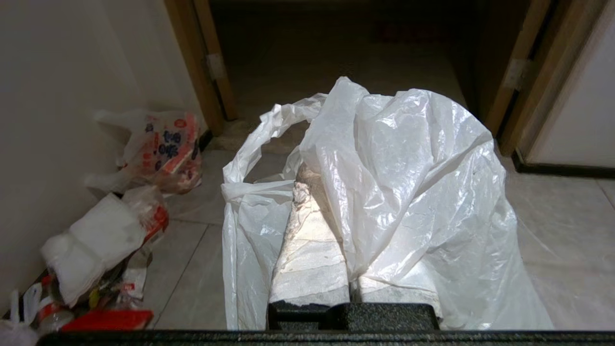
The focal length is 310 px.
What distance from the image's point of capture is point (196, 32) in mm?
1129

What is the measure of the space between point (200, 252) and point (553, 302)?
0.918 m

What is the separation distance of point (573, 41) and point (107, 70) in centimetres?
135.6

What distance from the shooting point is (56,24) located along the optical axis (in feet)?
2.723

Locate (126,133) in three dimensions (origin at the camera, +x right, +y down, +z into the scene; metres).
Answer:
(-0.628, -0.137, 1.063)

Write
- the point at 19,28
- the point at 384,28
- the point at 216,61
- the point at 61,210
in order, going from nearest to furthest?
the point at 19,28 < the point at 61,210 < the point at 216,61 < the point at 384,28

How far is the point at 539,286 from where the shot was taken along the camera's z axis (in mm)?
754

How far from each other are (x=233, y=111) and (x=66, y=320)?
3.106 feet

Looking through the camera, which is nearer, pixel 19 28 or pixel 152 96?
pixel 19 28

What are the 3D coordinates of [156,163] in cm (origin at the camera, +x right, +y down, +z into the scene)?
(-49.6, -3.3, 101.2)

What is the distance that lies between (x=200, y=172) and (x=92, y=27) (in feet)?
1.793

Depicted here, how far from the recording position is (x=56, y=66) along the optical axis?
840 mm

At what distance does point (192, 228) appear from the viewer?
3.215ft

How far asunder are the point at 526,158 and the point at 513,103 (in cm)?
21.2

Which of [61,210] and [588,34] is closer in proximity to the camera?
[588,34]

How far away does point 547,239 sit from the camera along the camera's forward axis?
0.852 meters

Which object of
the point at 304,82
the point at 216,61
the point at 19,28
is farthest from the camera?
the point at 304,82

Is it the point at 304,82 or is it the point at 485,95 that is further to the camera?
the point at 304,82

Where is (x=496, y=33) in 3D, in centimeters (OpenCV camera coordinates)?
(74.3, -55.5, 121.7)

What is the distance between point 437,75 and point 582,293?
1.200m

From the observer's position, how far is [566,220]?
0.893 meters

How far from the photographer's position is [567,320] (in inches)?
27.42

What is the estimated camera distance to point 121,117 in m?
1.008
